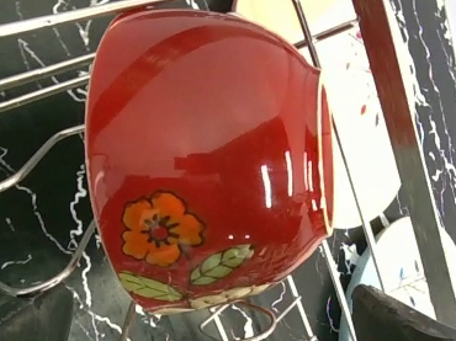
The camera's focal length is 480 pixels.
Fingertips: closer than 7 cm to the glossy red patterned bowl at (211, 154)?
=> Yes
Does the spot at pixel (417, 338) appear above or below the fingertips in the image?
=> Below
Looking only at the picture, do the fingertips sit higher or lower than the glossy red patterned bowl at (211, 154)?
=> Lower
